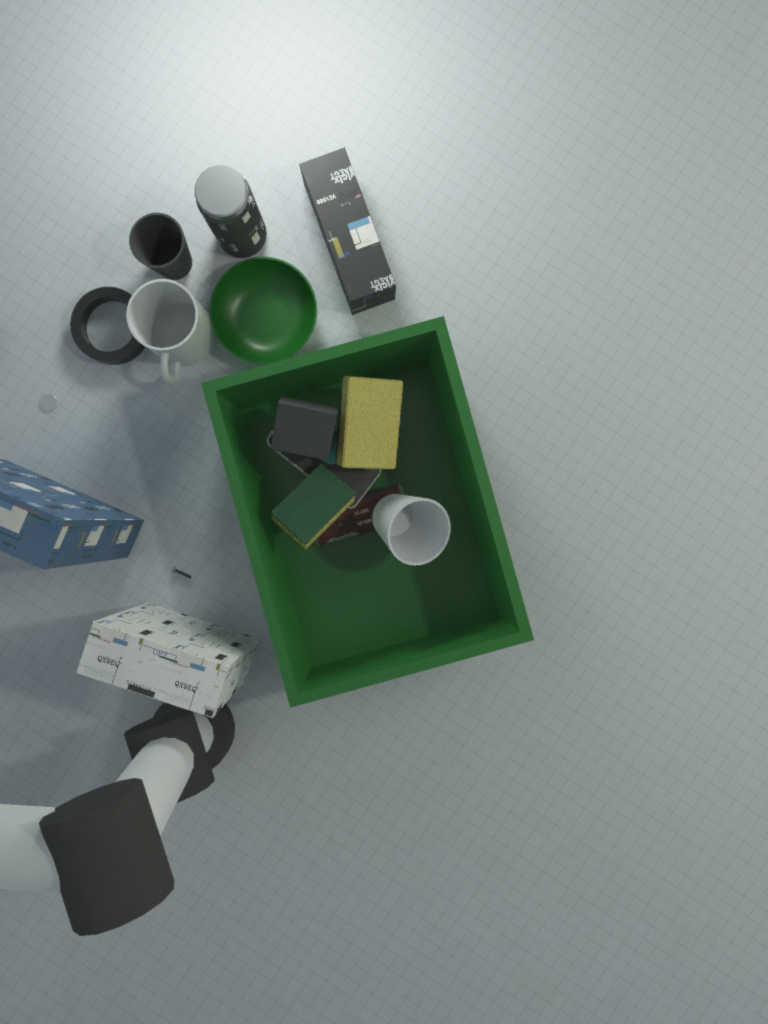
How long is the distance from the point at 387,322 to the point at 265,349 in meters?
0.175

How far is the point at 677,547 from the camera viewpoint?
3.622 ft

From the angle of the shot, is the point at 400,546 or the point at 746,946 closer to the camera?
the point at 400,546

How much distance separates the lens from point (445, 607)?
43.31 inches

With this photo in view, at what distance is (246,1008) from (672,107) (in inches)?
54.99

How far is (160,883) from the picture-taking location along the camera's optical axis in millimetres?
649

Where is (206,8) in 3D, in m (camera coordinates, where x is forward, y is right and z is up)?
(1.113, -0.251, 0.712)

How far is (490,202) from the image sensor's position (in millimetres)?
1110

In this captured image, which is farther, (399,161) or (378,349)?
(399,161)

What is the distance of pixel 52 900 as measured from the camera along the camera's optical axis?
3.604 feet

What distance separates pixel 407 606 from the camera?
110.0cm

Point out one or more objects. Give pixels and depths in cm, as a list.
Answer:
- mug (169,324): 110.4 cm

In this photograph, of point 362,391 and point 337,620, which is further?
point 337,620

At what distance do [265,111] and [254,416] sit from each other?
432 millimetres

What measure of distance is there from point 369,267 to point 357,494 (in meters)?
0.300

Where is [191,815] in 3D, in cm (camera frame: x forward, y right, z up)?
(110.0, -26.9, -42.4)

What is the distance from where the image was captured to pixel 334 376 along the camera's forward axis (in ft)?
3.434

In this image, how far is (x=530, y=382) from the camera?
1.107m
